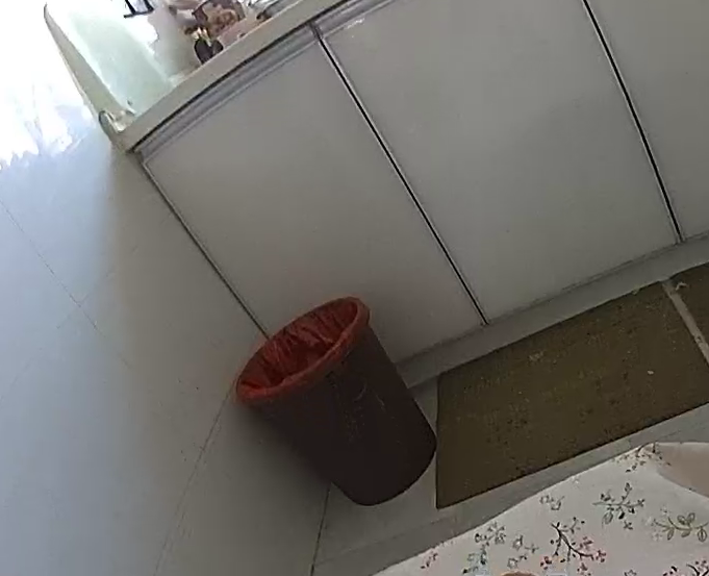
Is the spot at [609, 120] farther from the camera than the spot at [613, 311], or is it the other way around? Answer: The spot at [613, 311].
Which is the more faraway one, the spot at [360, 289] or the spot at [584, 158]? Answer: The spot at [360, 289].
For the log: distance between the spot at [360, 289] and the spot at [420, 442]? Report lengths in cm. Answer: 31.0 centimetres.
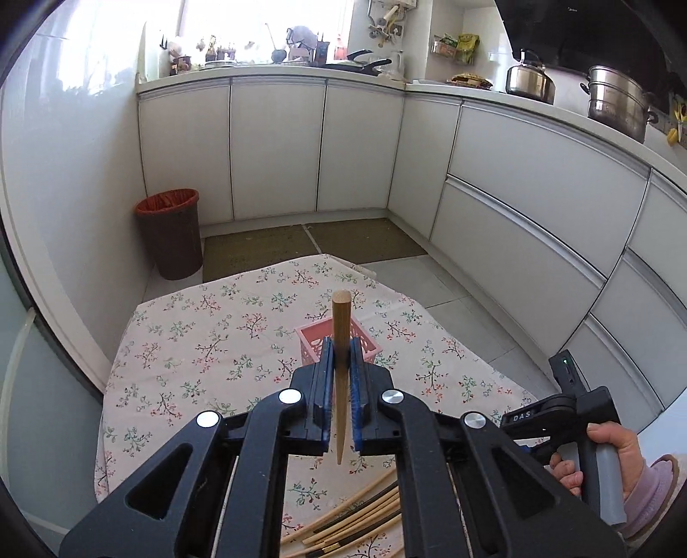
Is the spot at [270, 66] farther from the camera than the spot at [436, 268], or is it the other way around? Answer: The spot at [436, 268].
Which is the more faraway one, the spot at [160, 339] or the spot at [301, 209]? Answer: The spot at [301, 209].
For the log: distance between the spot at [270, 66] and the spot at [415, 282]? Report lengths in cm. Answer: 105.9 centimetres.
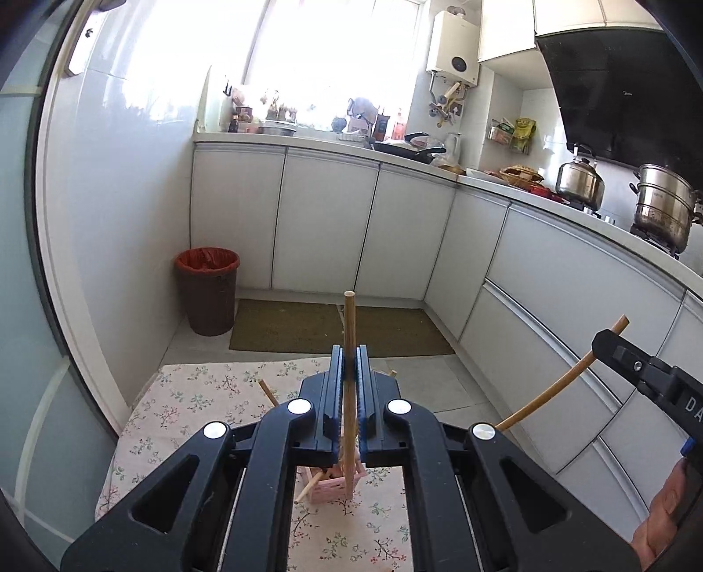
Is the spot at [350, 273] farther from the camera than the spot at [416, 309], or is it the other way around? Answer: The spot at [416, 309].
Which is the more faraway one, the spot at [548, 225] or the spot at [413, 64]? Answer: The spot at [413, 64].
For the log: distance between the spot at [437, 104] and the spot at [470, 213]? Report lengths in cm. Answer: 91.0 centimetres.
